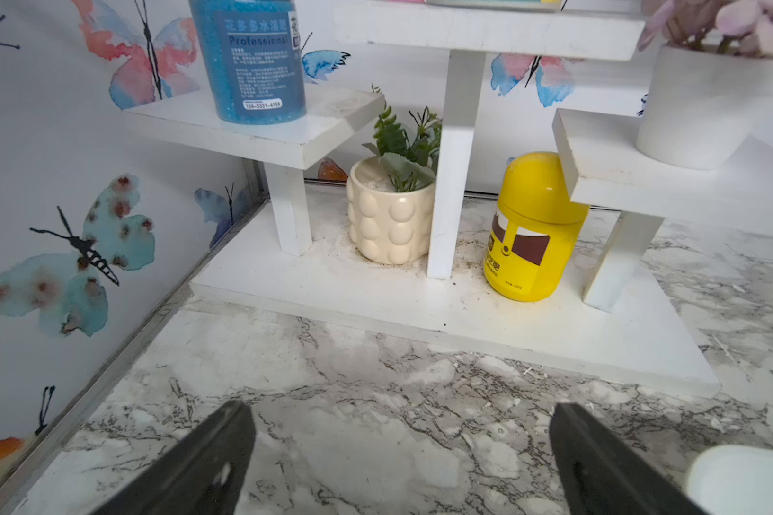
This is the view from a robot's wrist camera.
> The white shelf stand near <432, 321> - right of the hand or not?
Yes
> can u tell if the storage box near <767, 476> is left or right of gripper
Right
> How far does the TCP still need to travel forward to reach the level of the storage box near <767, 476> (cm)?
2.9 centimeters
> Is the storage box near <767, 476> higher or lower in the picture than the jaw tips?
Lower
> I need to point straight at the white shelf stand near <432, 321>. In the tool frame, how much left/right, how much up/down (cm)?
2.9 centimeters right, 10.0 centimeters down
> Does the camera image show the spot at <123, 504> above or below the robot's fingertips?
Below
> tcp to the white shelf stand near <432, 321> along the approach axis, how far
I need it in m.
0.155 meters
